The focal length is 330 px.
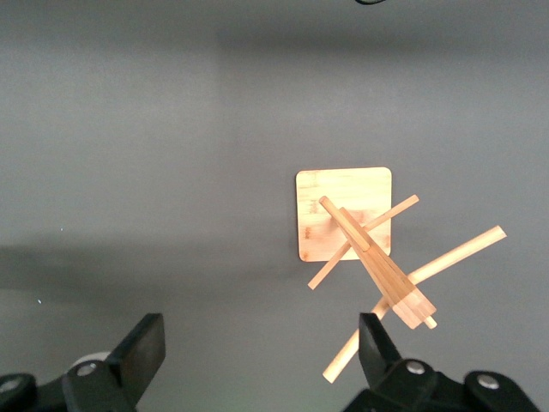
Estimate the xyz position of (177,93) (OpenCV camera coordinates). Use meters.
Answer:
(-0.168, -0.191, 0.558)

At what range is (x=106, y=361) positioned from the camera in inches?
4.54

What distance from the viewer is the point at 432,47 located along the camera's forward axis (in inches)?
21.34

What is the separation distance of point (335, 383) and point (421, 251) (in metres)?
0.305

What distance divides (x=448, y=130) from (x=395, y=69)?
0.450 ft

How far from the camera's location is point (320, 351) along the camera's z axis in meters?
0.633

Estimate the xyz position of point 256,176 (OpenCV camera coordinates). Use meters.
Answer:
(-0.036, -0.054, 0.579)

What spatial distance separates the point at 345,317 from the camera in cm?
62.1

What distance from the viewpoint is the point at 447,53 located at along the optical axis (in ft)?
1.782

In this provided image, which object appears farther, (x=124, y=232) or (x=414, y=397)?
(x=124, y=232)

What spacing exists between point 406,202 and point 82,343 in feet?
2.096

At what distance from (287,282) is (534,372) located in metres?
0.511

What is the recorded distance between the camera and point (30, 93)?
1.838 feet

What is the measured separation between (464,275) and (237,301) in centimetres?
42.2

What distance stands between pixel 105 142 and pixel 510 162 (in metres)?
0.704

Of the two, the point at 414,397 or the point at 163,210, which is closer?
the point at 414,397

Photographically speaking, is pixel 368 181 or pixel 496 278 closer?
pixel 368 181

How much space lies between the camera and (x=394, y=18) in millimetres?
535

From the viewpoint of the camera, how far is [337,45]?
1.782 feet

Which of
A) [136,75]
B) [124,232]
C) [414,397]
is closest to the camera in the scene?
[414,397]

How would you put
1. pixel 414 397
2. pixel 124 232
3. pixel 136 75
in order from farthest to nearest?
pixel 124 232, pixel 136 75, pixel 414 397

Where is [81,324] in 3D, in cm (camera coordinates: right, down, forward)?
(-37.4, 22.3, 62.7)

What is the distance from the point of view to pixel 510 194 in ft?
1.906
